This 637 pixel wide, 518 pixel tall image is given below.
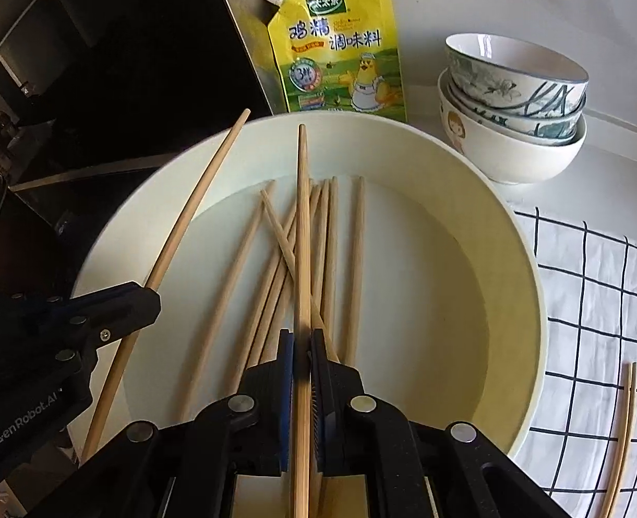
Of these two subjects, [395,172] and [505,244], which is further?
[395,172]

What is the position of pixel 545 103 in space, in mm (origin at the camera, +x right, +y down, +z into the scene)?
(148, -101, 150)

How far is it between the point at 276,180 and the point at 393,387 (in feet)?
0.615

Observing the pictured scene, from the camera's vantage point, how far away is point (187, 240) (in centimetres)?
25.7

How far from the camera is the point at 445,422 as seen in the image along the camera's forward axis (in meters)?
0.152

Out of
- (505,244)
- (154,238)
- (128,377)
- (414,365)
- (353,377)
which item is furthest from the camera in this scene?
(154,238)

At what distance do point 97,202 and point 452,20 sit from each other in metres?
0.491

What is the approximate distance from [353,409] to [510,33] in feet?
1.116

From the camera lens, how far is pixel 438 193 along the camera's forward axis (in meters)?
0.203

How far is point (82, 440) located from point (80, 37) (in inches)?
14.97

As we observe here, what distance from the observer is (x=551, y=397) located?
0.523 ft

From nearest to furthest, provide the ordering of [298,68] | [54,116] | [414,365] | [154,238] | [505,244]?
[505,244] < [414,365] < [154,238] < [298,68] < [54,116]

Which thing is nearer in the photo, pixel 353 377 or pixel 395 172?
pixel 353 377

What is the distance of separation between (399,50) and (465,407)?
0.301 m

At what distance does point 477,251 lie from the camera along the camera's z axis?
18.7 centimetres

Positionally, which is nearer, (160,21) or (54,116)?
(160,21)

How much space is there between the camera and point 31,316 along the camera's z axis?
96 mm

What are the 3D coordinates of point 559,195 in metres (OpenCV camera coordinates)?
(0.230, -0.061, 0.237)

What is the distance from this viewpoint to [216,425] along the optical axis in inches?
2.63

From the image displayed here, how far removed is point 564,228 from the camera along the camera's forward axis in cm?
20.2

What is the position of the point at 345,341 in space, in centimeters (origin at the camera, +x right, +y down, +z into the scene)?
(1.6, 4.9, 18.7)

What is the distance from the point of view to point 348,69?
280 millimetres

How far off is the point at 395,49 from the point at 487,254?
0.216 meters
